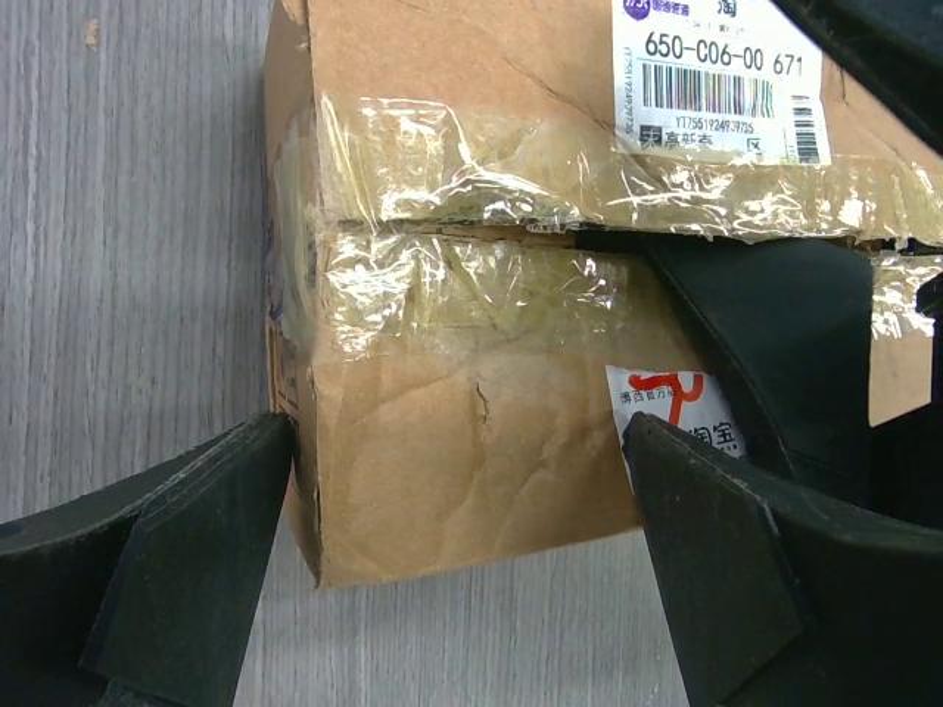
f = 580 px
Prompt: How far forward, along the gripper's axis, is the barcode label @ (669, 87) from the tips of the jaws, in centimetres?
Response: 6.2 cm

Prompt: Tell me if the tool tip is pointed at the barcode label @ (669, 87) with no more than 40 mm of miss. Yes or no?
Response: no

